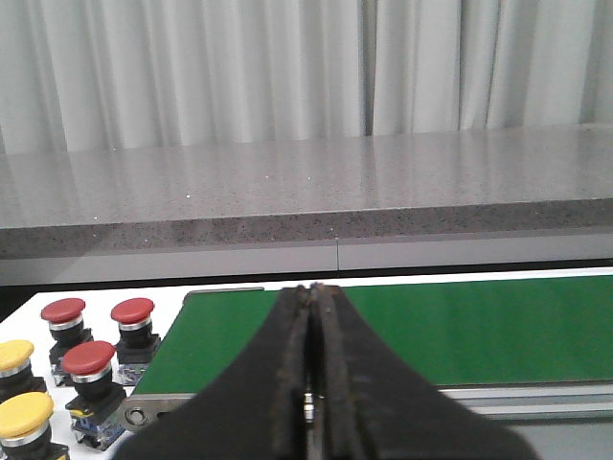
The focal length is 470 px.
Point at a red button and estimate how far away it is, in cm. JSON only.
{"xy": [88, 358], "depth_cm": 35.9}
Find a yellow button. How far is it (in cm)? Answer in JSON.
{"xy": [26, 411], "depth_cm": 30.6}
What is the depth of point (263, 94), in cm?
107.4
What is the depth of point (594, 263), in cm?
63.1
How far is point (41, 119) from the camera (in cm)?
108.2
